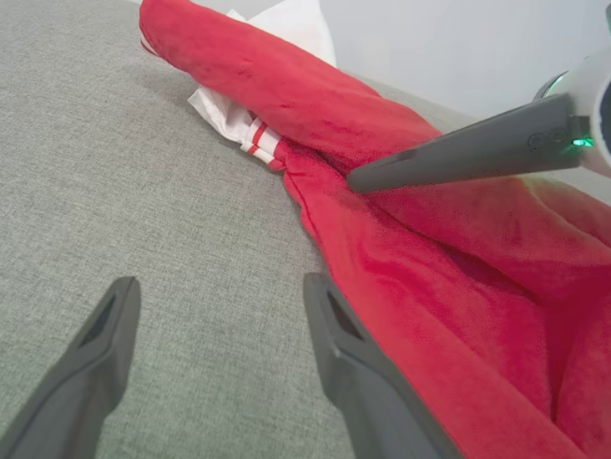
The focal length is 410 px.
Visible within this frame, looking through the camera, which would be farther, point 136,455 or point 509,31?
point 509,31

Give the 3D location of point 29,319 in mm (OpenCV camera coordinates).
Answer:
(-108, 36, 146)

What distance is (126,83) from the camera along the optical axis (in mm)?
261

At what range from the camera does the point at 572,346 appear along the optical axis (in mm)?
194

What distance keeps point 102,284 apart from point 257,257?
2.80 inches

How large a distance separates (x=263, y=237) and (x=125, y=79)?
16.1 cm

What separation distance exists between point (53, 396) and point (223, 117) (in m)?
0.194

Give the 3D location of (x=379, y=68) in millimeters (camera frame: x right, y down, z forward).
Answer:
(102, -228, 606)

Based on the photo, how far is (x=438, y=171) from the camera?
165 millimetres

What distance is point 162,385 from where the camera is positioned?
0.149m

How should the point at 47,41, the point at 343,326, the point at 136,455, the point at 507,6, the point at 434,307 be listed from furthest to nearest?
1. the point at 507,6
2. the point at 47,41
3. the point at 434,307
4. the point at 136,455
5. the point at 343,326

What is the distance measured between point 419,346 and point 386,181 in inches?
2.65

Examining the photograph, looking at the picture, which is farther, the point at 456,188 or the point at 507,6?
the point at 507,6

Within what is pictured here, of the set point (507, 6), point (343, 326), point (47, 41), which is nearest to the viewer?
point (343, 326)

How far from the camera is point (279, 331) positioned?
0.579ft

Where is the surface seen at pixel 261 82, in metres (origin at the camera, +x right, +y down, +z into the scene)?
(-0.023, -0.077, 0.214)

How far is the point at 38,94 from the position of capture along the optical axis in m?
0.229

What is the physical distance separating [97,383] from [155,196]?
5.56 inches

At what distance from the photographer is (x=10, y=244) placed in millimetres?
161

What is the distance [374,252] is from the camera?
20.1 centimetres

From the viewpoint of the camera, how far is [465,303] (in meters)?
0.199

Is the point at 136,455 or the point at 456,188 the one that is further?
the point at 456,188
